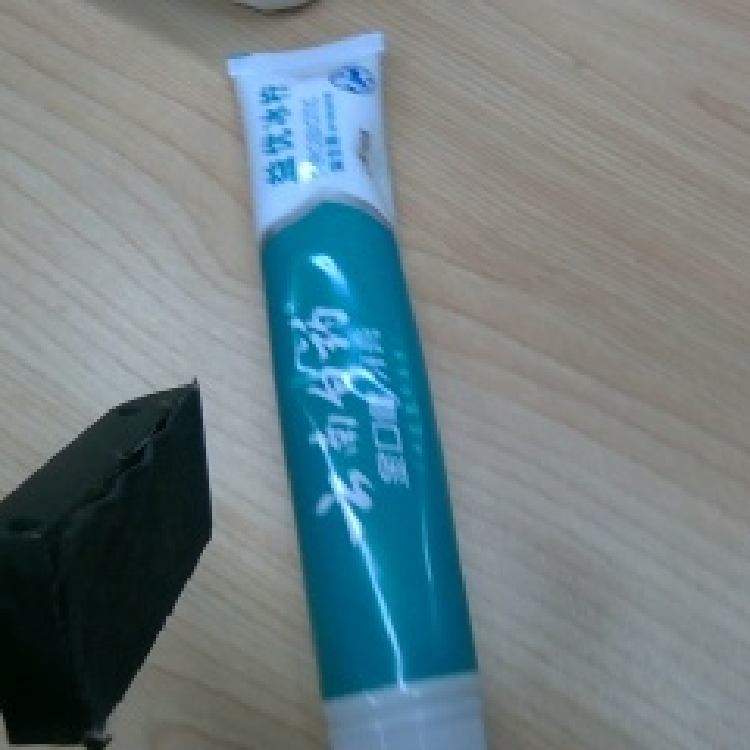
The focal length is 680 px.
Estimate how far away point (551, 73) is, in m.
0.21
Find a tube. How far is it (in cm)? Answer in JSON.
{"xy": [385, 582], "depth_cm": 12.7}
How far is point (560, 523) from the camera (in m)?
0.16
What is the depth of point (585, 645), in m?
0.15
